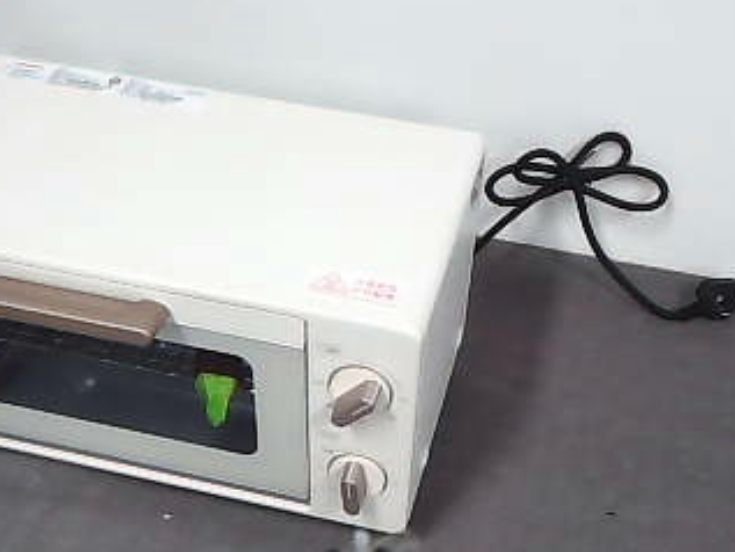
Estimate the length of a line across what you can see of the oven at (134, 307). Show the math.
Physical size: about 26.9 cm
Endpoints: (106, 470), (173, 83)
Size in pixels = sqrt((173 - 106)^2 + (470 - 83)^2) = 393 px
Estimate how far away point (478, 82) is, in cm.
86.1
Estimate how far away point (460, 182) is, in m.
0.655
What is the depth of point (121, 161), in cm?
65.7
